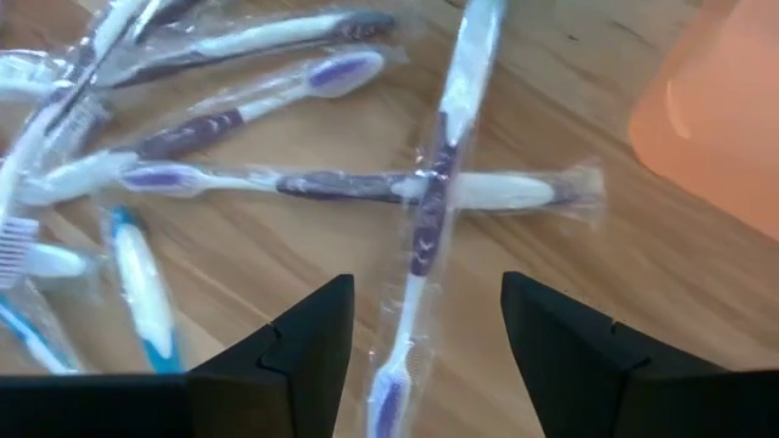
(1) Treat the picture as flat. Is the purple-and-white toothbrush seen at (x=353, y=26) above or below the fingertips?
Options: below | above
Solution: above
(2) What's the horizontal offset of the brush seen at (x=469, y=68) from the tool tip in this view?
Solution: Right 1.5 centimeters
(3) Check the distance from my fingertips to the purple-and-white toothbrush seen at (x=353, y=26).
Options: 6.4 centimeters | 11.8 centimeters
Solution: 11.8 centimeters
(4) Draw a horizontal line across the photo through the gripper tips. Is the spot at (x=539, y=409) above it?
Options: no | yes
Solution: no
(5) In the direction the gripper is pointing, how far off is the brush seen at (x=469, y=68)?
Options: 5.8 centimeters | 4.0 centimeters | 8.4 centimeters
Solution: 5.8 centimeters
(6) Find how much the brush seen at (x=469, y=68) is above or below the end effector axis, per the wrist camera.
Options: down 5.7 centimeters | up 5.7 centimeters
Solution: up 5.7 centimeters
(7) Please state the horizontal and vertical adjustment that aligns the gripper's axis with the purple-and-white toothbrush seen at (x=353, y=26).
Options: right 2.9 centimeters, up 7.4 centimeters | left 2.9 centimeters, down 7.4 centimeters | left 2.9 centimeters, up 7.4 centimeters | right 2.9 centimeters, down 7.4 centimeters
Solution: left 2.9 centimeters, up 7.4 centimeters
